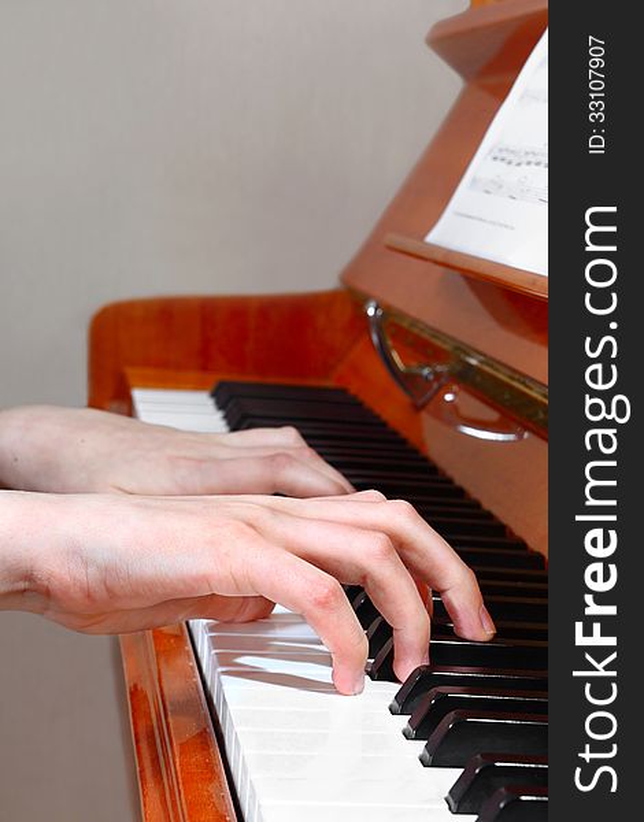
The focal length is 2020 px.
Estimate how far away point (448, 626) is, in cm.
96.0
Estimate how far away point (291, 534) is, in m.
0.91
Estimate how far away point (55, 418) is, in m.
1.20
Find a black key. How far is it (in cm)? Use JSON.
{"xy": [469, 655], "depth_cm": 93.1}
